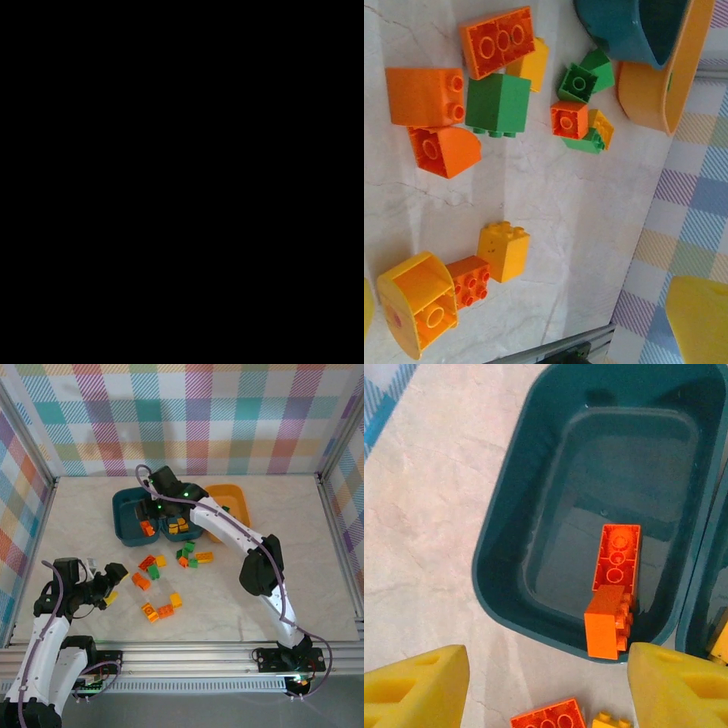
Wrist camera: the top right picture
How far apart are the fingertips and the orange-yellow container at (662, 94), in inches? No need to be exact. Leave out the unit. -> 14
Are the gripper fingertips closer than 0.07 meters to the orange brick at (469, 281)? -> No.
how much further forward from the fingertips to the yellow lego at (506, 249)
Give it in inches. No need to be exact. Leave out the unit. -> 5
